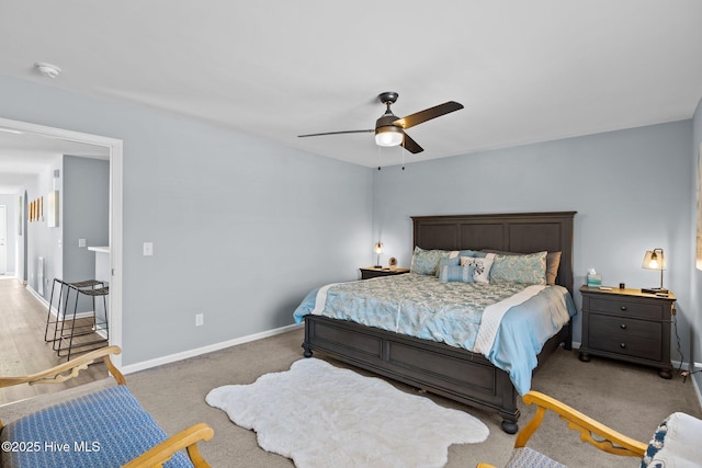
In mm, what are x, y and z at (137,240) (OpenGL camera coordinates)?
(-2057, -63, -3336)

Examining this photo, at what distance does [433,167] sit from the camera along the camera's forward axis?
213 inches

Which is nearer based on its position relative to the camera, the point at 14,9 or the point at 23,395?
the point at 14,9

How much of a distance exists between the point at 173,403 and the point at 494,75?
11.4ft

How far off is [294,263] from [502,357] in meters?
3.09

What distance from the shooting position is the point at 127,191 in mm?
3266

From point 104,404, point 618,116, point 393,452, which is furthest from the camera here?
point 618,116

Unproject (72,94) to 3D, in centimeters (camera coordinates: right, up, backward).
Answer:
(-235, 118, -293)

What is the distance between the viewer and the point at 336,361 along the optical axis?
11.8ft

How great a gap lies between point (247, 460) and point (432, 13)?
2731 millimetres

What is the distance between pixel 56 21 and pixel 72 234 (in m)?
4.25

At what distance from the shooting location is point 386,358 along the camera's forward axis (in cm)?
305

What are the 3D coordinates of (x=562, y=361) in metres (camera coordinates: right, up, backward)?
(2.25, -1.35, -3.68)

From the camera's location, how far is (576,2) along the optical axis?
1.77 metres

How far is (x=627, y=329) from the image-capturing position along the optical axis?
3410mm

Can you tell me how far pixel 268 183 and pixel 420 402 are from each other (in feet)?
10.1

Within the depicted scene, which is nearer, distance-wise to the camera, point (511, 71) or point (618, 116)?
point (511, 71)

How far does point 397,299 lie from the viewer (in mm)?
3066

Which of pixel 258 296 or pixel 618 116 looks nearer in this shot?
pixel 618 116

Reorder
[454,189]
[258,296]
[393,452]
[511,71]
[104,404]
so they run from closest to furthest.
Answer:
1. [104,404]
2. [393,452]
3. [511,71]
4. [258,296]
5. [454,189]

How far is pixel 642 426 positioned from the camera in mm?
2406

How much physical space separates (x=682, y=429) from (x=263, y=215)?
13.3 feet

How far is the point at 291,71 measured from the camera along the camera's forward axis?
2.55 meters
